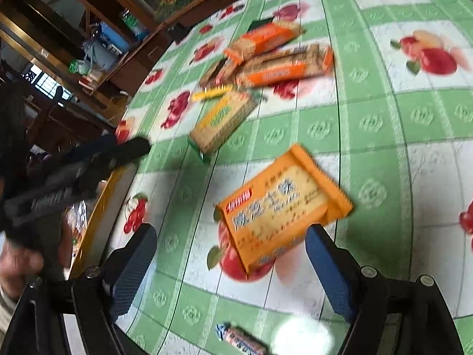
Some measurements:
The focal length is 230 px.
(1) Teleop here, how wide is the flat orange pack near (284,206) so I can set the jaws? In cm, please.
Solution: Approx. 9.2 cm.
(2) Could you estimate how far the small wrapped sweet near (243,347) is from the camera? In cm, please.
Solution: Approx. 12.6 cm.
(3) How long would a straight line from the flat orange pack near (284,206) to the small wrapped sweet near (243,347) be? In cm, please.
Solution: Approx. 11.5 cm.
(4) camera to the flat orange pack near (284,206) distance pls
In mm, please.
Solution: Approx. 163 mm.
